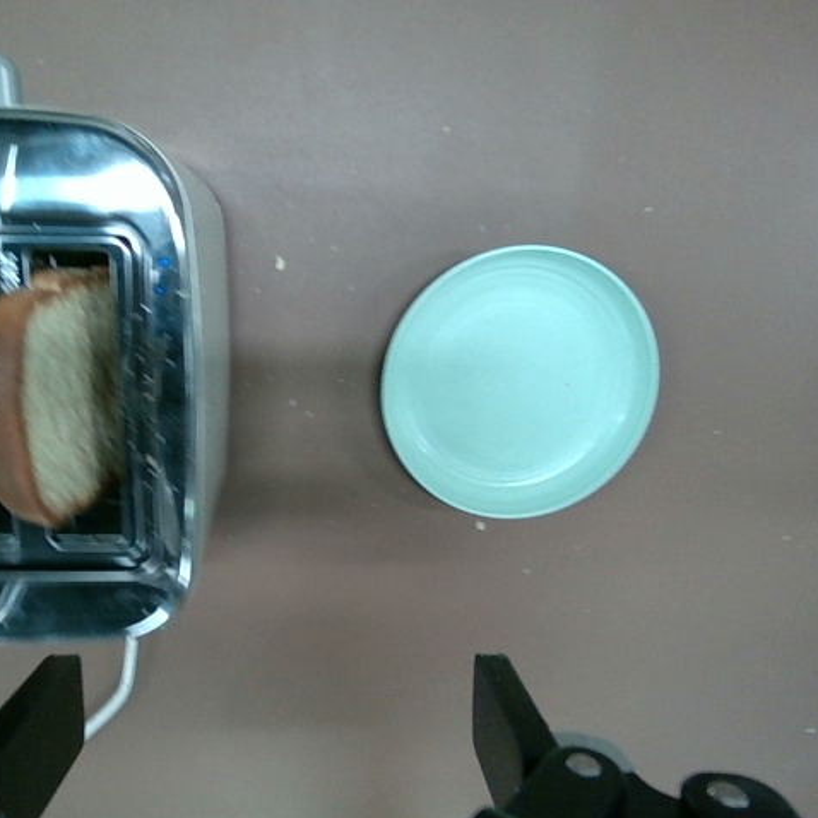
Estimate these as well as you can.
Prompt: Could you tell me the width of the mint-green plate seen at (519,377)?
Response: 20.0cm

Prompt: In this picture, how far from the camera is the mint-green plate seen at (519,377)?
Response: 48.8cm

